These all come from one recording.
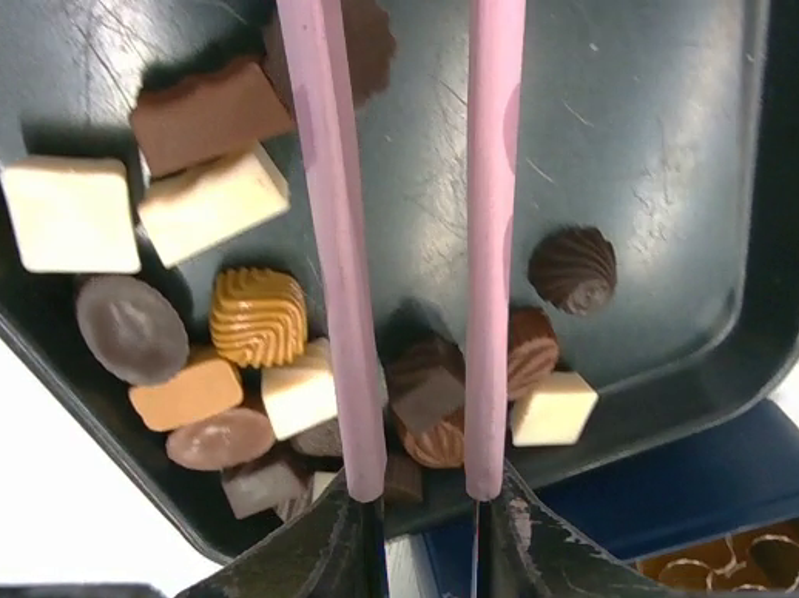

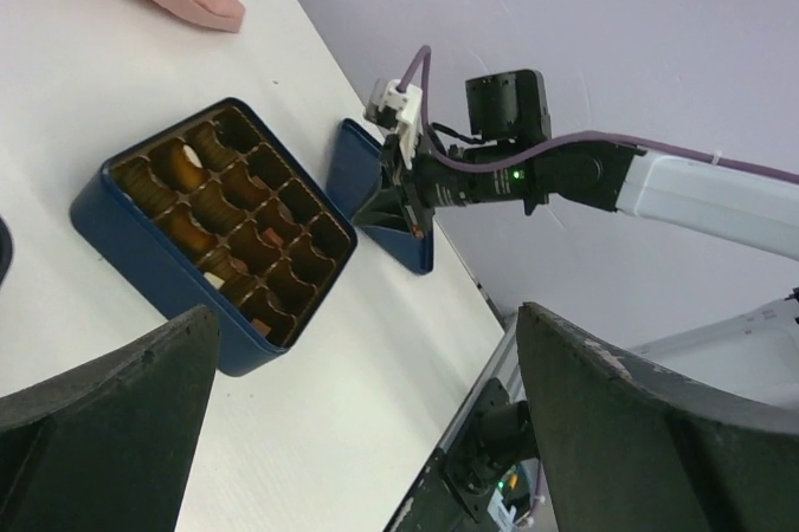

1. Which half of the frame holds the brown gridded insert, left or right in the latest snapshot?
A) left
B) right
A) left
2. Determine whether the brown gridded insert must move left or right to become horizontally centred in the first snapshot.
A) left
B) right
A) left
